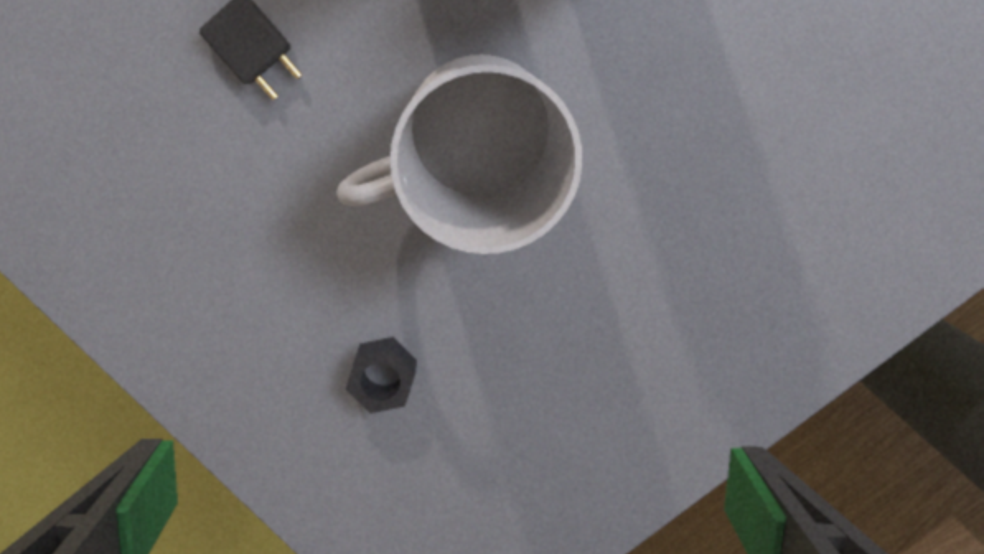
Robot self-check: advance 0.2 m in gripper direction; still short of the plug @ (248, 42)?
Yes.
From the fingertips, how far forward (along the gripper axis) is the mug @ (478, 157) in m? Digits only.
0.337
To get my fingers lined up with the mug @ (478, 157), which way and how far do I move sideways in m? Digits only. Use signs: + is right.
+0.013
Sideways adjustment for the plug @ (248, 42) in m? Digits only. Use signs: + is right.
-0.118
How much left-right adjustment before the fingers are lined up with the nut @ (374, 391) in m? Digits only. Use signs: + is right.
-0.051
